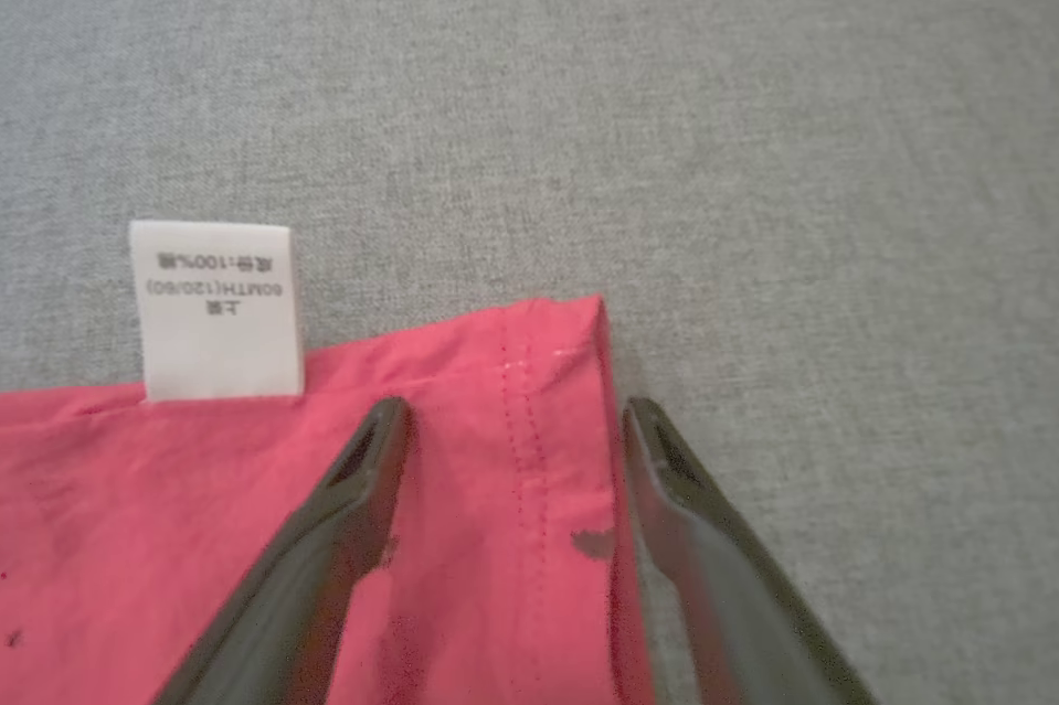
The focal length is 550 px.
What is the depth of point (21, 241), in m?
0.133
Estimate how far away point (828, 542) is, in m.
0.113
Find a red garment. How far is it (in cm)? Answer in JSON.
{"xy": [38, 526], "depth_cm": 10.6}
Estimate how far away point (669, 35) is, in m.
0.150
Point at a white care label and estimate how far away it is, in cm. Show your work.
Location: (214, 278)
Endpoints: (138, 311), (295, 304)
Size in pixels = √((295 - 138)² + (311 - 304)²) = 157 px
Real size ≈ 2.9 cm
Depth = focal length · real size / size in pixels = 550 · 2.9 / 157 = 10.2 cm
